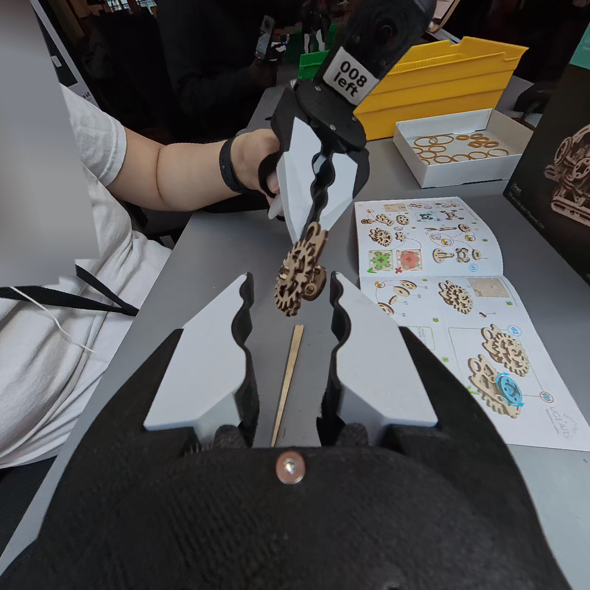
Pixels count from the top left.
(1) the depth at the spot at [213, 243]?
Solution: Around 34.9 centimeters.
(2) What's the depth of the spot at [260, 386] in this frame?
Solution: Around 21.0 centimeters.
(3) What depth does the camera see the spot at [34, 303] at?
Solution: Around 23.2 centimeters.
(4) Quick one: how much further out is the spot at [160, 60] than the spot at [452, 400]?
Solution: Around 95.4 centimeters.
